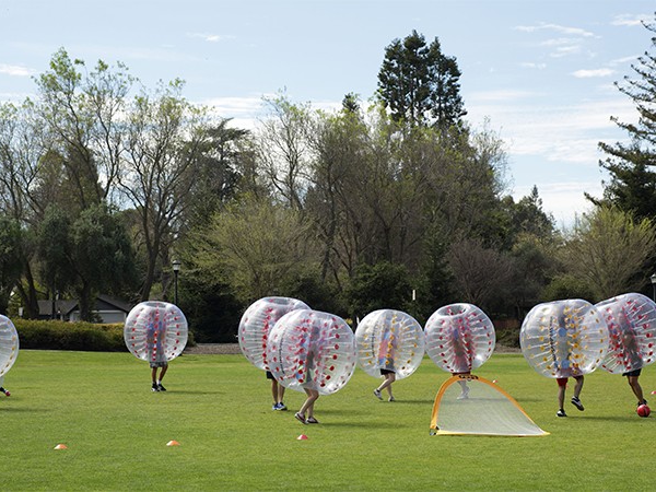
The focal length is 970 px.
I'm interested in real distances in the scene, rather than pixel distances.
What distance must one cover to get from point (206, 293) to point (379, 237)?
1458 cm

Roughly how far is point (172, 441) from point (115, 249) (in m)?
49.7

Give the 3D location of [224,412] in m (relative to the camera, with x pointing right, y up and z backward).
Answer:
(-2.13, -3.43, -19.93)

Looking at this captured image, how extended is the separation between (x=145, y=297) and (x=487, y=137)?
92.7 feet

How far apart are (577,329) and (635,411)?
8.51ft

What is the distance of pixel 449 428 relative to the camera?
657 inches

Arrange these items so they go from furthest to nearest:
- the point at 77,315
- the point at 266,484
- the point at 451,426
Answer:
the point at 77,315, the point at 451,426, the point at 266,484

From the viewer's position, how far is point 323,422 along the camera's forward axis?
18.5 m

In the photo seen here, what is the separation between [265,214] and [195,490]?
49328mm

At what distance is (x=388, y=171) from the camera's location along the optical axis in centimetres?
6714

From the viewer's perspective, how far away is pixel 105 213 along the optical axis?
63826 mm

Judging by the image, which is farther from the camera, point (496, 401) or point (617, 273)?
point (617, 273)

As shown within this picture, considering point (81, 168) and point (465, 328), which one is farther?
point (81, 168)

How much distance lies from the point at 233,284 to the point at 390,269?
9.58 m

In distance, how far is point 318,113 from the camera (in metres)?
65.2

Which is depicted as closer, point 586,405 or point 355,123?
point 586,405

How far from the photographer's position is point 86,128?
62.6 meters

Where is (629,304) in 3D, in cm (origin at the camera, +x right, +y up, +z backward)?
(628, -122, -2024)

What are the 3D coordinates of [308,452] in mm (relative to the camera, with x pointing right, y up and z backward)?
(-287, -3094, -14546)

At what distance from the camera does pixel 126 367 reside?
37380 millimetres

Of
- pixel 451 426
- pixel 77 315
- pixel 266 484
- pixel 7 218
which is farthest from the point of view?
pixel 77 315

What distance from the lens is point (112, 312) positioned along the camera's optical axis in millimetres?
79378

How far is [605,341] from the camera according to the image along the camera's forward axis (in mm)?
19175
